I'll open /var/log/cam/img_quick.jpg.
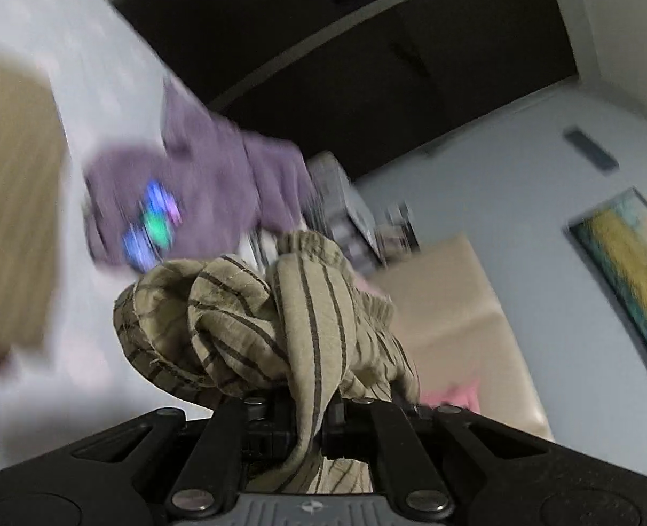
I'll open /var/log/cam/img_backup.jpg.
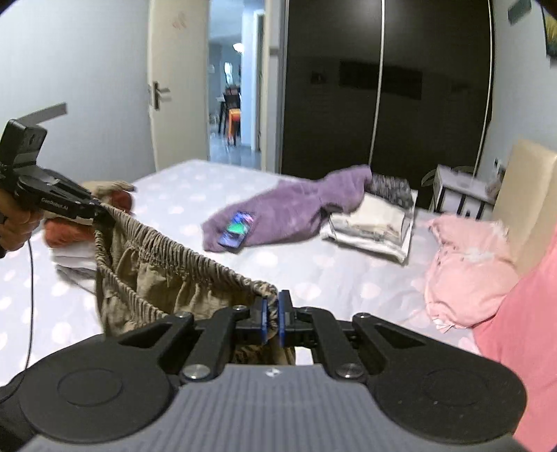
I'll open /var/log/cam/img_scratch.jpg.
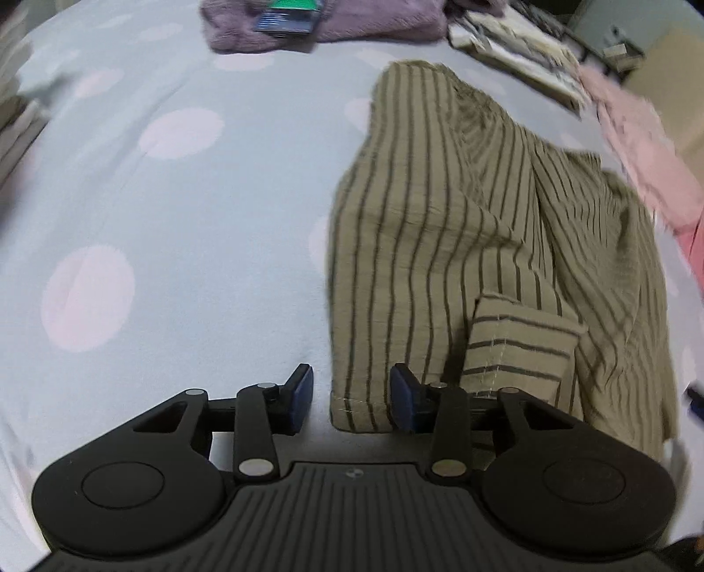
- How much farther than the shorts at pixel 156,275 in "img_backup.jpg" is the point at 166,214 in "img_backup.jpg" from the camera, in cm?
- About 88.4 cm.
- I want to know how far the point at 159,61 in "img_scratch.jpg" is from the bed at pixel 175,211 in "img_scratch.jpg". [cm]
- About 24.3 cm.
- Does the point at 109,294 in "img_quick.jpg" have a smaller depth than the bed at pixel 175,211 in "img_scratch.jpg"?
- No.
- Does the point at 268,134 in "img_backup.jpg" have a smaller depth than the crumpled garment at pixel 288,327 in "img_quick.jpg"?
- No.
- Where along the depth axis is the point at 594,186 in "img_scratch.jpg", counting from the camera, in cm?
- About 28.2 cm.
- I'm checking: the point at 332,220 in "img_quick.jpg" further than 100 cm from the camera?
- Yes.
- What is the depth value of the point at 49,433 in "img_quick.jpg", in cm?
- About 33.1 cm.
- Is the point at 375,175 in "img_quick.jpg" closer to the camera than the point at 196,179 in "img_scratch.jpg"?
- No.
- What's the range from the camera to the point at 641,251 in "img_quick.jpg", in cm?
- About 114.5 cm.
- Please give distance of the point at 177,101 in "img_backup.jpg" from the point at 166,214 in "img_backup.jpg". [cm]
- About 167.5 cm.
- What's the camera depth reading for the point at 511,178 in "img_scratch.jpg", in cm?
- About 25.8 cm.
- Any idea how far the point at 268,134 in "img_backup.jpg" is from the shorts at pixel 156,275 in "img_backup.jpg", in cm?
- About 240.2 cm.
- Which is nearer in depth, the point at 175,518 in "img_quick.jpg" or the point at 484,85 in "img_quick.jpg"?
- The point at 175,518 in "img_quick.jpg".
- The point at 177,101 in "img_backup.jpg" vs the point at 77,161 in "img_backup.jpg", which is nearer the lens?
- The point at 77,161 in "img_backup.jpg".
